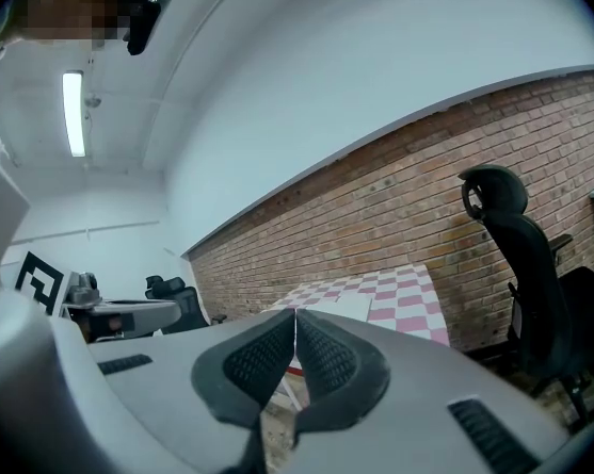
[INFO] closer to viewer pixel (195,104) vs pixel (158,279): pixel (195,104)
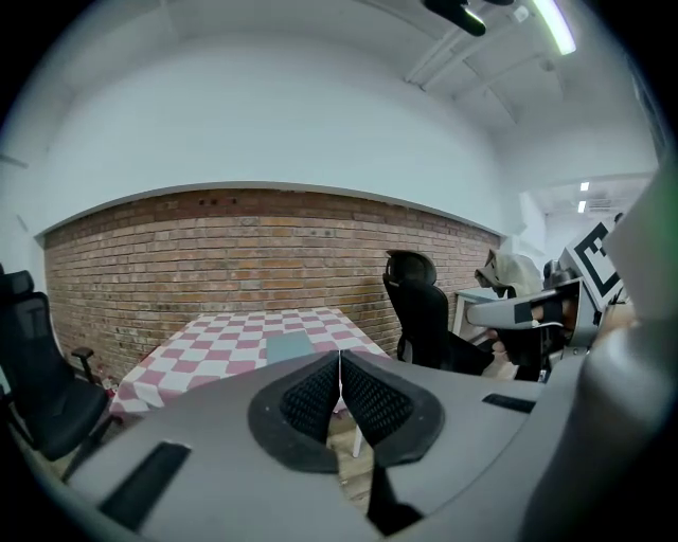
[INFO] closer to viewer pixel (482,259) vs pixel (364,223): pixel (364,223)
